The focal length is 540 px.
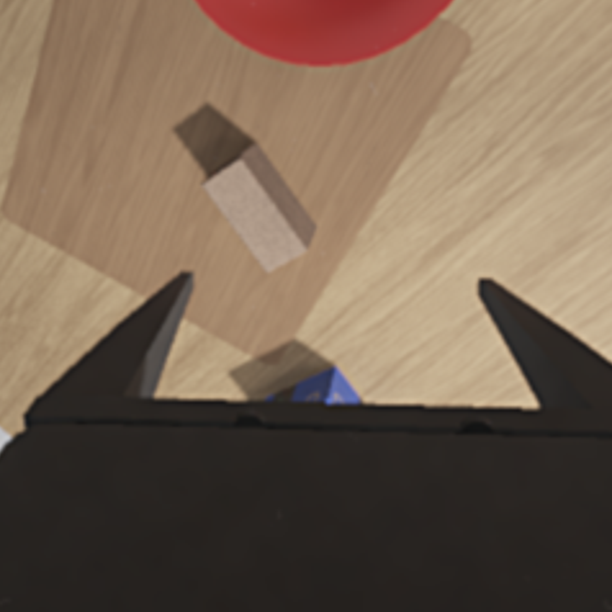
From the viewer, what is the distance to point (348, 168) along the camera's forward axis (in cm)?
31.8

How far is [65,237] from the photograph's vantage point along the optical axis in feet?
1.279

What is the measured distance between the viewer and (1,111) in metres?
0.343

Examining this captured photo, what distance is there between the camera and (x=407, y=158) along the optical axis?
30.8cm
